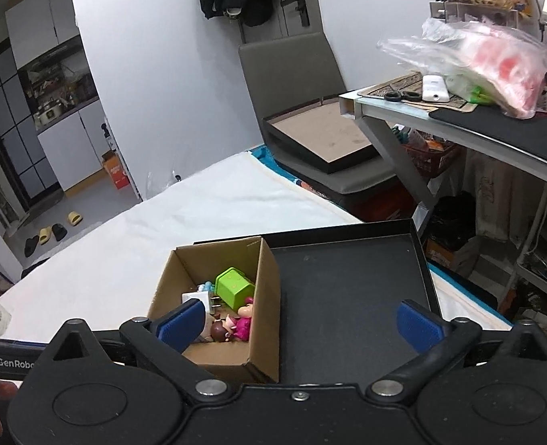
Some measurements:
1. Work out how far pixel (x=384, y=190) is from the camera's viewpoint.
778 millimeters from the camera.
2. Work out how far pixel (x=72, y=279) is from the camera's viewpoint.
607 millimeters from the camera.
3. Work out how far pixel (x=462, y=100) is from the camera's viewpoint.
349 millimeters from the camera.
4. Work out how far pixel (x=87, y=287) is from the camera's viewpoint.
565 millimeters from the camera.
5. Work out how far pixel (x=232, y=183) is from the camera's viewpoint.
749 millimeters from the camera.
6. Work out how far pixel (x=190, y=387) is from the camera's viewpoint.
56 millimeters from the camera.
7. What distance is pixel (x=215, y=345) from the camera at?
Around 379 millimeters.
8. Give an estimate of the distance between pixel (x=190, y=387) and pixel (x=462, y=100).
Best guess: 465 millimeters.
